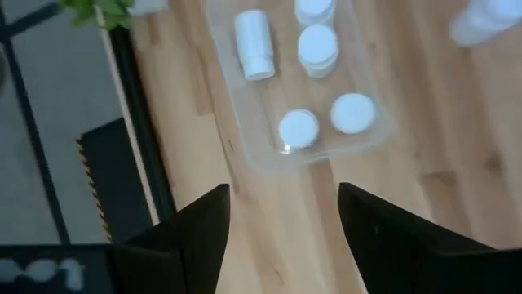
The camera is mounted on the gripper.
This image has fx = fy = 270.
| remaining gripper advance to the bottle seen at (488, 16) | 0.149 m |
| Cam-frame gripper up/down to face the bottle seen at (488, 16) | up |
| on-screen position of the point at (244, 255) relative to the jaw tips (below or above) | below |
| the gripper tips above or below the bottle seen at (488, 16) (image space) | below |
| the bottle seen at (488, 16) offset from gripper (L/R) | 0.179 m to the right |
